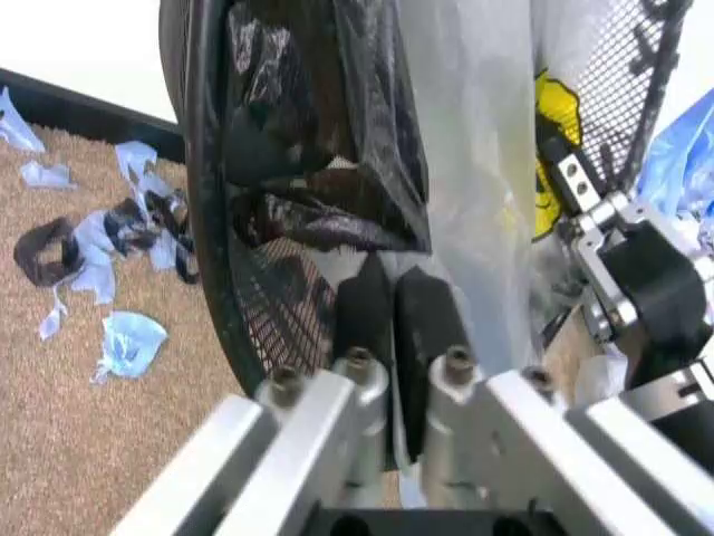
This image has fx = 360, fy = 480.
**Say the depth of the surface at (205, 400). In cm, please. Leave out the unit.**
40.6

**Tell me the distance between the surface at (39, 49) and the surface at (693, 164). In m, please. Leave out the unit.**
1.190

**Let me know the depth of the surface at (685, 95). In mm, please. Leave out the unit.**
546

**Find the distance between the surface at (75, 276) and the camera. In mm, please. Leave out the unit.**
387

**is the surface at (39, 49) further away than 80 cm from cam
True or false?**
false

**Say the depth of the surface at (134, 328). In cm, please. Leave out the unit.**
39.6

